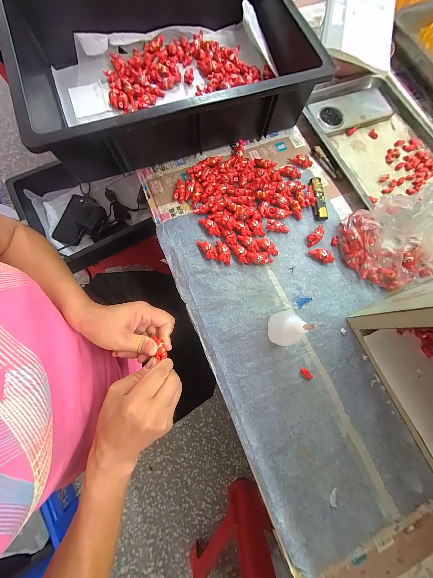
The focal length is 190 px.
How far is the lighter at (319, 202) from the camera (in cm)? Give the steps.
Edges: (314, 177), (322, 221)
Real size ≈ 7.8 cm
Size in pixels = √((322 − 314)² + (221 − 177)²) = 45 px
Depth = focal length × real size ÷ size in pixels = 190 × 7.8 ÷ 45 = 32.9 cm
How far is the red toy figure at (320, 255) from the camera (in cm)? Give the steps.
Edges: (310, 249), (333, 262)
Real size ≈ 4.3 cm
Size in pixels = √((333 − 310)² + (262 − 249)²) = 26 px
Depth = focal length × real size ÷ size in pixels = 190 × 4.3 ÷ 26 = 31.4 cm
